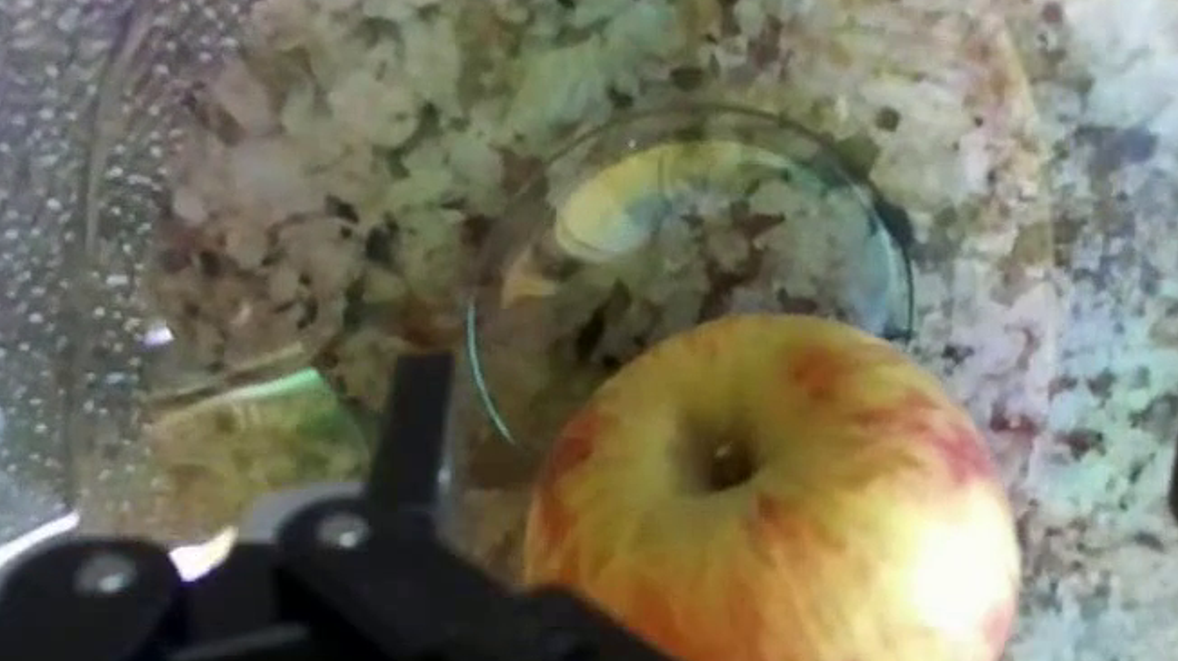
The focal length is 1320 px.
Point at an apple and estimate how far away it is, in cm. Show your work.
Position in the image: (766, 499)
Edges: (592, 399), (1009, 630)
Size in the image = √((1009 − 592)² + (630 − 399)²) = 477 px
True size ≈ 7.8 cm
Distance from the camera = focal length × true size ÷ size in the image = 1320 × 7.8 ÷ 477 = 21.6 cm
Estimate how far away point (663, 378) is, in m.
0.229
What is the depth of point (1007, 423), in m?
0.282
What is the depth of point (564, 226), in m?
0.261
